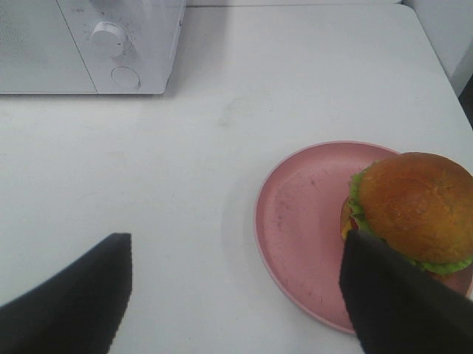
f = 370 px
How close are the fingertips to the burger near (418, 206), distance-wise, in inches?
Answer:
9.4 inches
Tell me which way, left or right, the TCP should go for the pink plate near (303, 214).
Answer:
right
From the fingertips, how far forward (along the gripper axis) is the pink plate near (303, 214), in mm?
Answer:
250 millimeters
